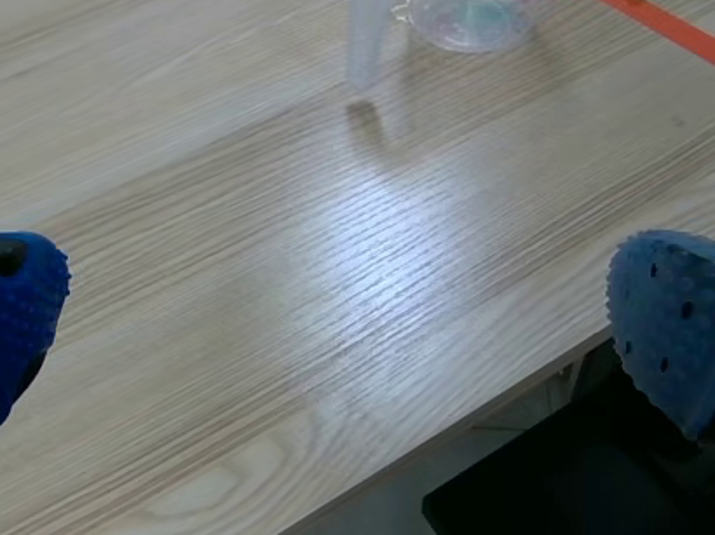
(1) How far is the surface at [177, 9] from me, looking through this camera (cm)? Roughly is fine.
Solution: I'd estimate 45 centimetres.
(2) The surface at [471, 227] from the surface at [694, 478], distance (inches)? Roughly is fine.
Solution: About 11 inches, straight-line.
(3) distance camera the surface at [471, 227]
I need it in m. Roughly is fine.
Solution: Around 0.33 metres.
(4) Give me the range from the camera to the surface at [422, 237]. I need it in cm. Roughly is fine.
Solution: Close to 33 centimetres.
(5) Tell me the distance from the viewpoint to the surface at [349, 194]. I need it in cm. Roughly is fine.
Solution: The depth is 35 centimetres.
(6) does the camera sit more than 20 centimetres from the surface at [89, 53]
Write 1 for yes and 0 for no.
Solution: 1
